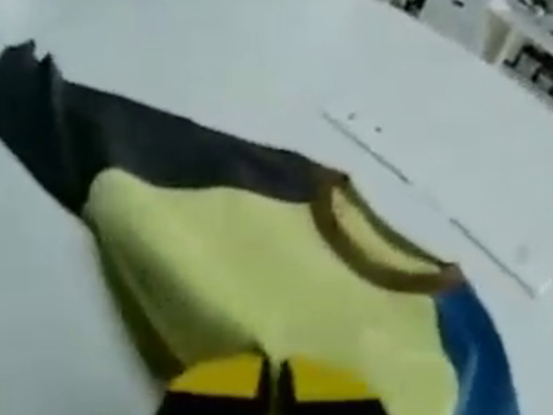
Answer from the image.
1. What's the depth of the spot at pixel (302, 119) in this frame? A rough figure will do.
38 centimetres.
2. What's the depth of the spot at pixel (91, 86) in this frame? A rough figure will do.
34 centimetres.
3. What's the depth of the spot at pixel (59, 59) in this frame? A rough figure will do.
36 centimetres.
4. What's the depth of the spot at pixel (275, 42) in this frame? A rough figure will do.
51 centimetres.
